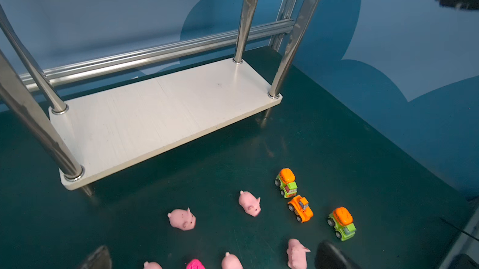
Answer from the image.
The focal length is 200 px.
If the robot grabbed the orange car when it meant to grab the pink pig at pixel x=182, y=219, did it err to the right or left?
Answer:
Right
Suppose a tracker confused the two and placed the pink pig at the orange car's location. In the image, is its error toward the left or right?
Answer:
Right
